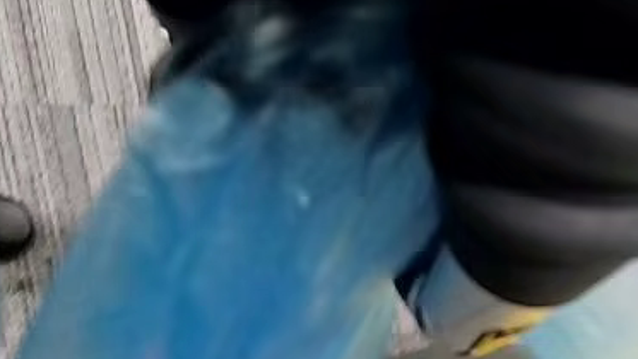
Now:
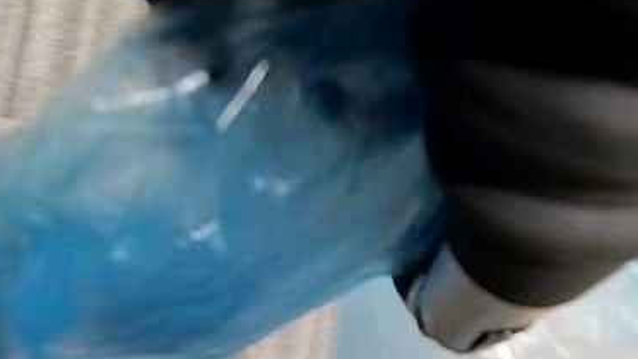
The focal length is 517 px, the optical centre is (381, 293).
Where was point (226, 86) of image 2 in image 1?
on the gripper
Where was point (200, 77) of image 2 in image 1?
moved
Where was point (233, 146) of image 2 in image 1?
moved
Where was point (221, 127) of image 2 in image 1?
moved
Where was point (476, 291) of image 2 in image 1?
on the gripper
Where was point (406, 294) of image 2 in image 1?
on the gripper
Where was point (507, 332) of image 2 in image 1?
on the gripper
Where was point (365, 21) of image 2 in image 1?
on the gripper
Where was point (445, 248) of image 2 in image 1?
on the gripper
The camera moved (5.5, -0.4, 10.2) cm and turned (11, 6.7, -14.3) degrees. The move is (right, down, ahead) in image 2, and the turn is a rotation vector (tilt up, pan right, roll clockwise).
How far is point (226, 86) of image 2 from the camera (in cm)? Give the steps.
Same point in image 1: it moves with the camera, so can't triangulate
Depth by eye ≈ 7.6 cm
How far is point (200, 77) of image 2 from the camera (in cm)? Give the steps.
Same point in image 1: it moved, so can't triangulate
Depth by eye ≈ 7.6 cm
